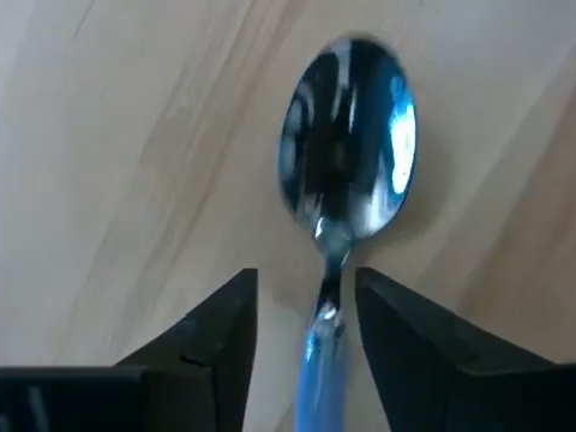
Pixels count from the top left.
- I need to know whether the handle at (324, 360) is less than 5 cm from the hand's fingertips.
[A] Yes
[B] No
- A
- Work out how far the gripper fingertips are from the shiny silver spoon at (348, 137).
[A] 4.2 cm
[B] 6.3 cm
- A
